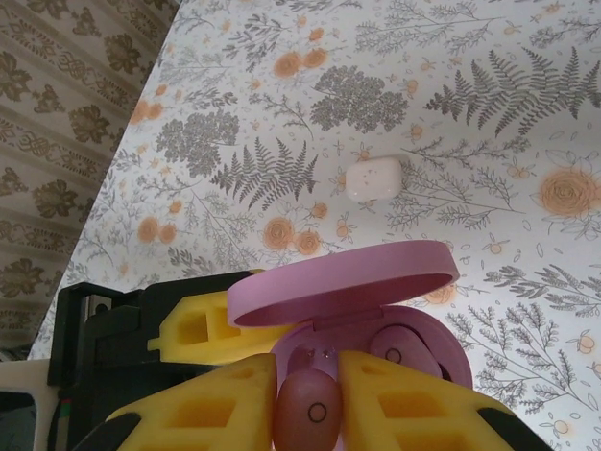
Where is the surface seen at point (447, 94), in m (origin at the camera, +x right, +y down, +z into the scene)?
(0.160, -0.142, 0.404)

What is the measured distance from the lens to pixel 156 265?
518mm

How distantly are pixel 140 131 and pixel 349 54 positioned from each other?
359mm

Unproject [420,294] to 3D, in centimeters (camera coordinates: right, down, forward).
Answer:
(3.5, 2.0, 11.0)

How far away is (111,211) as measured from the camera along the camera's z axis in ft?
1.94

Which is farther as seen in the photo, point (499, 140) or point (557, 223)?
point (499, 140)

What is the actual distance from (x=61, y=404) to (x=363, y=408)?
110 mm

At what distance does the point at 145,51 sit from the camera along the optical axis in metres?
0.71

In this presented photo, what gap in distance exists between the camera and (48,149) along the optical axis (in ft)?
1.99

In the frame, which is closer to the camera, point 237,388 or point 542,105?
point 237,388

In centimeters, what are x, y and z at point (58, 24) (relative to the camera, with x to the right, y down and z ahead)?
(-37.6, -31.2, 57.7)

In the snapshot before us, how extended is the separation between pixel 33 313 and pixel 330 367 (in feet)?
2.39

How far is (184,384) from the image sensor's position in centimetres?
7.3

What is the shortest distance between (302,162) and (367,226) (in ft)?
0.39

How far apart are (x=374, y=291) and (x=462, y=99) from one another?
0.36 m

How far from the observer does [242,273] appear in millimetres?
128

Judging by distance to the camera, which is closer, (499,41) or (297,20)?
(499,41)

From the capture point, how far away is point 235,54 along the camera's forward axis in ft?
1.85

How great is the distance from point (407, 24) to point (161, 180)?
0.40 m

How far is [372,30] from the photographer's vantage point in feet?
1.54

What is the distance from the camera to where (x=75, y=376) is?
0.13m

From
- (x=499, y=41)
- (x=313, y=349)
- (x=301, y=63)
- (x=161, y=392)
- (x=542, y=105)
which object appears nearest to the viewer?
(x=161, y=392)

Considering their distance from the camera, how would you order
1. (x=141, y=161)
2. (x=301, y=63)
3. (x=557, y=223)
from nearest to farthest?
(x=557, y=223) < (x=301, y=63) < (x=141, y=161)
